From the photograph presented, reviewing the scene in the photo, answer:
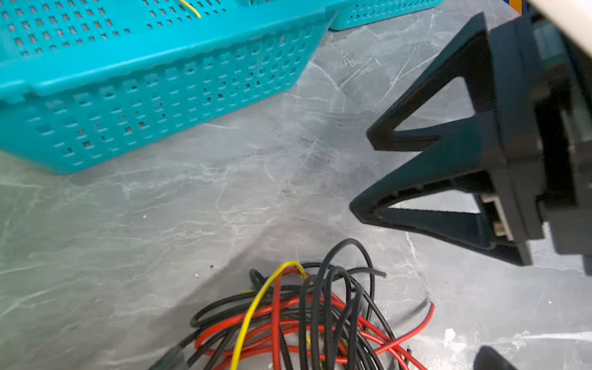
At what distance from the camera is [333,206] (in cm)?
23.2

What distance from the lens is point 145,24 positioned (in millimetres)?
286

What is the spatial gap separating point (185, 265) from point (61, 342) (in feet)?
0.22

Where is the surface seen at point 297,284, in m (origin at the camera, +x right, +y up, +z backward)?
(0.002, -0.063, -0.199)

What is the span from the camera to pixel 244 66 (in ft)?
0.67

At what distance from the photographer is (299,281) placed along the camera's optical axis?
20.1 cm

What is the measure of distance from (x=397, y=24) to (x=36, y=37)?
34.6 centimetres

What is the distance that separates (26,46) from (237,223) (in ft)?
0.68

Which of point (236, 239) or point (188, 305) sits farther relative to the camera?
point (236, 239)

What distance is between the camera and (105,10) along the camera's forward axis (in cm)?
28.7

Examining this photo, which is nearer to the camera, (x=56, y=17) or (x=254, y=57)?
(x=254, y=57)

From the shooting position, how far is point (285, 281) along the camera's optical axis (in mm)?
200

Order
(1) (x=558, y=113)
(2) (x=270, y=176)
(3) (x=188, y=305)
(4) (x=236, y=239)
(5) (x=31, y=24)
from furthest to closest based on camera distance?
1. (5) (x=31, y=24)
2. (2) (x=270, y=176)
3. (4) (x=236, y=239)
4. (3) (x=188, y=305)
5. (1) (x=558, y=113)

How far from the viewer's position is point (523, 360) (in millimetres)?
195

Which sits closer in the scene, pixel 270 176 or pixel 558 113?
pixel 558 113

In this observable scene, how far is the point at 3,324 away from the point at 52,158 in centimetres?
8.5

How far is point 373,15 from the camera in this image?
33.2 cm

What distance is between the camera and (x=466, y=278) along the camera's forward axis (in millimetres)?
219

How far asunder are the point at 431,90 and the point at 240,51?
113 mm

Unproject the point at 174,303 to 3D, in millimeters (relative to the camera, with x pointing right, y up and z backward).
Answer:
(-72, -67, -188)

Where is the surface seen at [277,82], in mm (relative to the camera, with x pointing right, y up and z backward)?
(-14, 78, -250)

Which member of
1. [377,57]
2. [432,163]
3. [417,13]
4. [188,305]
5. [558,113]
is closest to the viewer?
[558,113]
